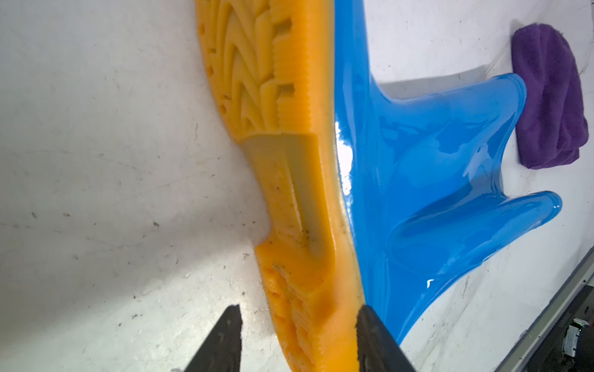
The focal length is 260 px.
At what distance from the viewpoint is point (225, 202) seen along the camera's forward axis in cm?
14.2

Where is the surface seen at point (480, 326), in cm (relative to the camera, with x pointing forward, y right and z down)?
(27.7, 18.5, 13.2)

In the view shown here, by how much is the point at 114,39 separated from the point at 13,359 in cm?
13.2

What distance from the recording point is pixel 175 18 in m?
0.122

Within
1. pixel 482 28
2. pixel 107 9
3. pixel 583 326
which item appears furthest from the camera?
pixel 583 326

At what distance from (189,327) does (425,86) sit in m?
0.235

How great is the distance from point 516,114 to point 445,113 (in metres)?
0.111

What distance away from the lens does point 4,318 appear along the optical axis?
0.101m

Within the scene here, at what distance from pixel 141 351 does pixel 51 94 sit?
116mm

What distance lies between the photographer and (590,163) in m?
0.431

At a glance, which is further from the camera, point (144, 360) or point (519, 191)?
point (519, 191)

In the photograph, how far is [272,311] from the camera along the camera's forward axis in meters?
0.149

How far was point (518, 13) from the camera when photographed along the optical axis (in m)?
0.295

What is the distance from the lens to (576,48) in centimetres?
39.0

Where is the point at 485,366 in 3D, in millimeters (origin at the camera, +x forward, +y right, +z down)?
(285, 194, 173)

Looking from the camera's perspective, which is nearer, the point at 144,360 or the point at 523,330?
the point at 144,360

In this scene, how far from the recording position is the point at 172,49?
4.82 inches

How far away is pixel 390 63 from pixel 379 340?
0.181 meters

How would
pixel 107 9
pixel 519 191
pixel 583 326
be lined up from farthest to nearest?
pixel 583 326, pixel 519 191, pixel 107 9

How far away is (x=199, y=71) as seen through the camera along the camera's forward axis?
0.130 m

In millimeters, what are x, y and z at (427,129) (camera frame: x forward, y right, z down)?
(186, 93, -38)

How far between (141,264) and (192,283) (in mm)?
27

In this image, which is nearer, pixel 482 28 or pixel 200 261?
pixel 200 261
